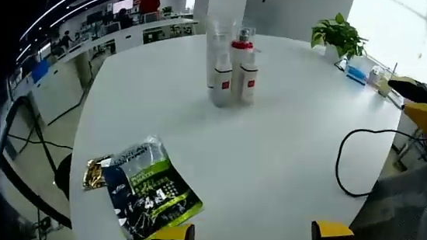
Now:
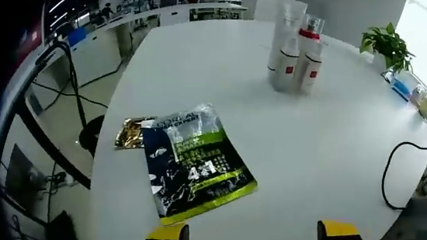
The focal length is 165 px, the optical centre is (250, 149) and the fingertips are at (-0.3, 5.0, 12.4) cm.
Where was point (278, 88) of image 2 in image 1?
[218, 104]
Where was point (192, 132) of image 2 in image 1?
[142, 164]
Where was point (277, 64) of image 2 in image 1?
[213, 82]
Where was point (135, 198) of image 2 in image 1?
[108, 232]
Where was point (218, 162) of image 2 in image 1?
[167, 189]
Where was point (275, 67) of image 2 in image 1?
[212, 84]
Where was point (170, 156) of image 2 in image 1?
[128, 190]
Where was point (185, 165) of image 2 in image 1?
[140, 196]
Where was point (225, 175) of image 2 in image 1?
[174, 200]
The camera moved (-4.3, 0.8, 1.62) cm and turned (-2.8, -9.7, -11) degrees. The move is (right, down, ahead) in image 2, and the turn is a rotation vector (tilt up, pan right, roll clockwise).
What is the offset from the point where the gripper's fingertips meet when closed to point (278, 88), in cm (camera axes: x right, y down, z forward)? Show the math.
Match in image 1: (218, 104)
Lens distortion: too large to triangulate
Depth ~ 30.4 cm
Right of the camera ~ 5.4 cm
Down from the camera ~ -12.1 cm
From the fingertips = (right, down, depth) - fingertips = (5.4, -12.1, 30.4) - (-0.3, 5.0, 12.4) = (5.7, -17.1, 18.0) cm
Between the fingers? no
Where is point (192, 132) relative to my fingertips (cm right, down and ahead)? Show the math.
Match in image 1: (142, 164)
Lens distortion: too large to triangulate
Depth ~ 21.3 cm
Right of the camera ~ -8.0 cm
Down from the camera ~ -2.4 cm
From the fingertips = (right, down, depth) - fingertips = (-8.0, -2.4, 21.3) - (-0.3, 5.0, 12.4) = (-7.7, -7.4, 8.9) cm
Between the fingers? no
